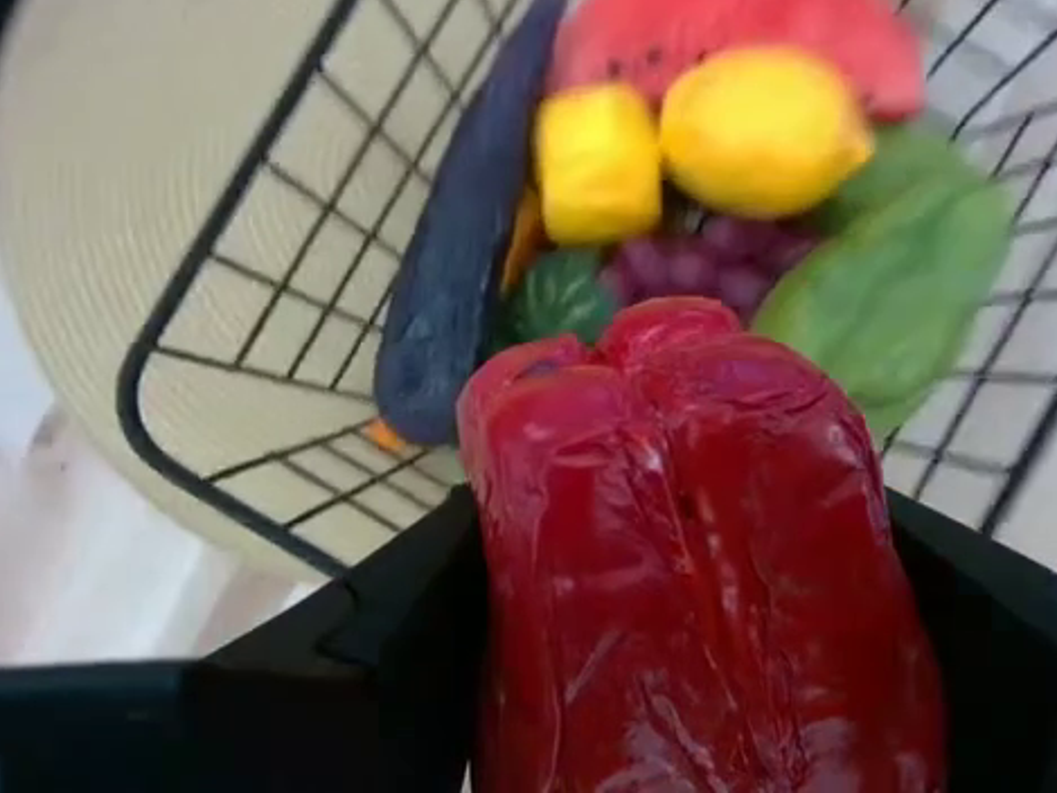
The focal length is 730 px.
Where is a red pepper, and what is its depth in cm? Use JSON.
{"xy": [713, 665], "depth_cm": 6.9}
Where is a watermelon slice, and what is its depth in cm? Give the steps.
Pixel: (643, 30)
Opposite edges: (561, 29), (918, 55)
Apparent size = √((918 - 561)² + (55 - 29)²) = 358 px
Real size ≈ 13.0 cm
Depth = focal length · real size / apparent size = 730 · 13.0 / 358 = 26.5 cm
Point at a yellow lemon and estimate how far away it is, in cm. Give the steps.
Pixel: (767, 140)
Opposite edges: (672, 177), (851, 88)
Apparent size = √((851 - 672)² + (177 - 88)²) = 200 px
Real size ≈ 6.5 cm
Depth = focal length · real size / apparent size = 730 · 6.5 / 200 = 23.7 cm
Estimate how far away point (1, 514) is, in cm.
31.5
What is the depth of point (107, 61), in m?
0.318
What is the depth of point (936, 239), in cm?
21.6
